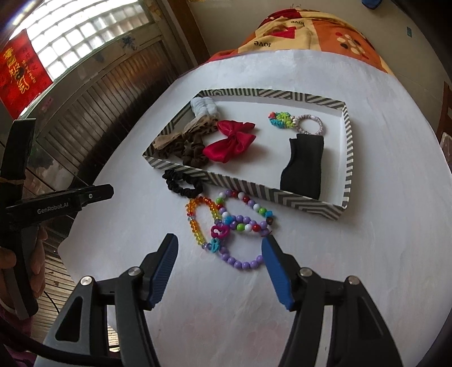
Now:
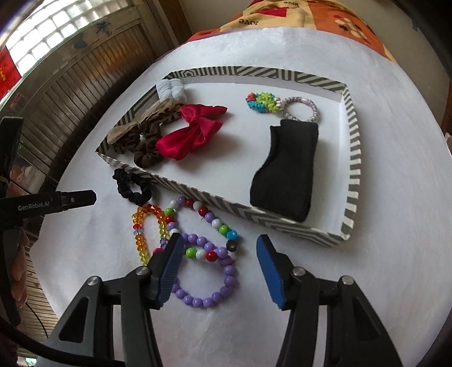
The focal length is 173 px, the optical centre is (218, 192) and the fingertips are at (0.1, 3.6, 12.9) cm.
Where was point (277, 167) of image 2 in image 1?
[296, 167]
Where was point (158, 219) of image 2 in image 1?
[210, 207]
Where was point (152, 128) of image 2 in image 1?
[196, 138]
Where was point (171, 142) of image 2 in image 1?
[216, 150]
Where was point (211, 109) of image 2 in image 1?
[243, 125]
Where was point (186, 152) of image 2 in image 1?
[229, 158]
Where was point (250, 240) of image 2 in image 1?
[281, 218]
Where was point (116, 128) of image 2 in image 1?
[161, 137]
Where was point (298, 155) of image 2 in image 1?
[310, 159]
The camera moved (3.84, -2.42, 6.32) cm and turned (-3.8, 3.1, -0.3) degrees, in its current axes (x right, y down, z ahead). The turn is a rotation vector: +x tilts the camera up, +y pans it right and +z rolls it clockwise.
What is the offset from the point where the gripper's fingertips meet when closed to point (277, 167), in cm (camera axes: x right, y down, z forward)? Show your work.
Same point in image 1: (296, 167)
Lens distortion: too large to triangulate
Depth: about 13.7 cm
Right of the camera: about 4.9 cm
Down from the camera: about -2.1 cm
Offset = (right, down, depth) - fingertips = (4.9, -2.1, 13.7) - (0.1, 3.6, 12.9) = (4.8, -5.7, 0.8) cm
Would the fingertips close on that exact spot? no
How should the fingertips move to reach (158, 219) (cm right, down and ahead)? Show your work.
Same point in image 1: (210, 207)
Lens distortion: small
With the camera's turn undone = (210, 207) rotated by (3.8, -3.1, 0.3) degrees = (201, 195)
Parallax in x = 201 - 158 = 43 px
Pixels from centre = 201 - 218 = -17 px
Depth = (focal length * move right - pixels from centre * move ahead) / parallax = (173 * 3.84 - (-17) * 6.32) / 43 = (664.32 - (-107.44)) / 43 = 771.76 / 43 = 17.9 cm
Right of the camera: about -6.5 cm
Down from the camera: about 2.9 cm
Offset = (right, down, depth) - fingertips = (-6.5, 2.9, 17.9) - (0.1, 3.6, 12.9) = (-6.6, -0.7, 5.0) cm
Would the fingertips close on that exact spot? no
